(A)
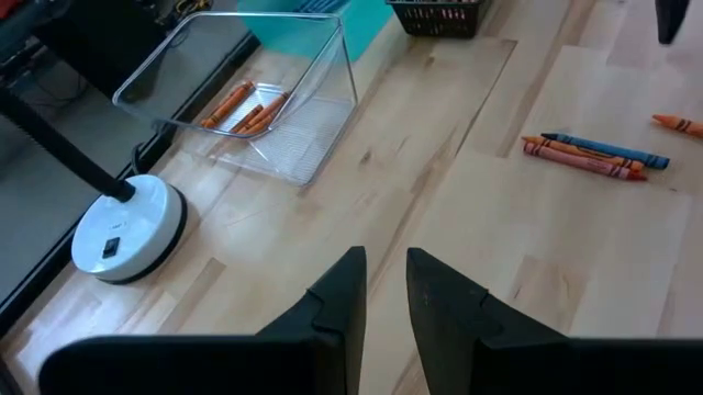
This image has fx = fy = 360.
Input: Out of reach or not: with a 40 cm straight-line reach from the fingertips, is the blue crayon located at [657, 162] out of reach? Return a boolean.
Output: False
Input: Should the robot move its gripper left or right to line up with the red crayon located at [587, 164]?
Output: Right
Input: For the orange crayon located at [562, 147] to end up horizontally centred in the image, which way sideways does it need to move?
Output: Left
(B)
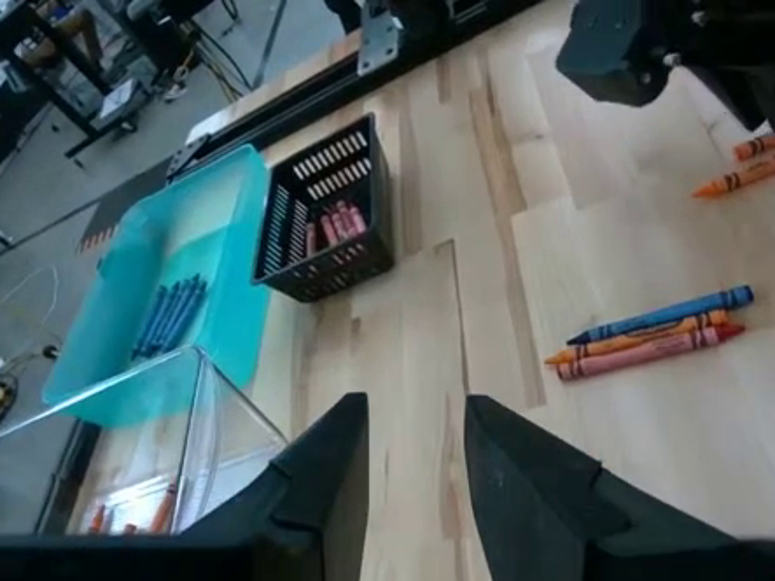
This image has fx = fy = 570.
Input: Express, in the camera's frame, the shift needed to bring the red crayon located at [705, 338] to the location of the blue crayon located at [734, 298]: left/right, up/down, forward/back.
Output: 1.6 cm to the right / 2.0 cm up / 0.3 cm forward
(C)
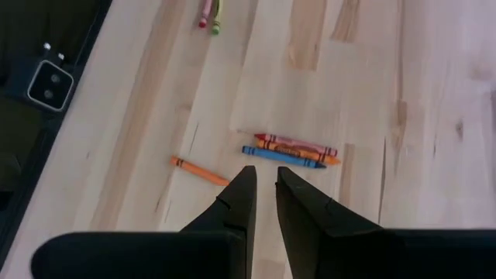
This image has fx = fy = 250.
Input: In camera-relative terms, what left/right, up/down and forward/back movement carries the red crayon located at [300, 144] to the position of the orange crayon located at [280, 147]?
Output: 2.2 cm to the left / 0.3 cm down / 0.1 cm back
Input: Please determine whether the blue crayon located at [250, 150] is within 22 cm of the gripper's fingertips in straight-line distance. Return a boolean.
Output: True
